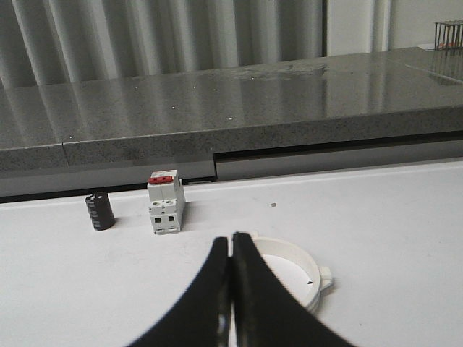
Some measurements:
(1) Length of the black cylinder?
Solution: Best guess, 53 millimetres.
